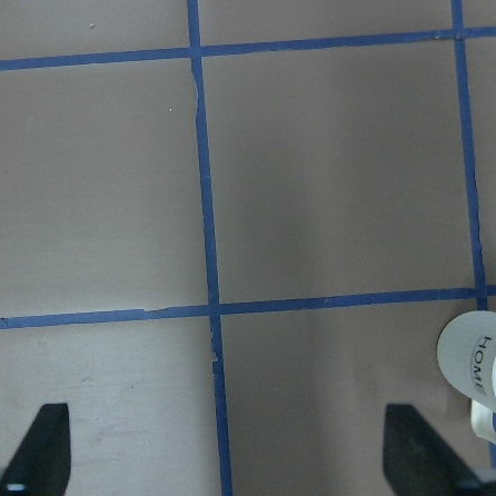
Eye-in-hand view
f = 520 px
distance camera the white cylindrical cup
Approx. 0.384 m
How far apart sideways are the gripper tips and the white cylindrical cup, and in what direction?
Right by 0.212 m
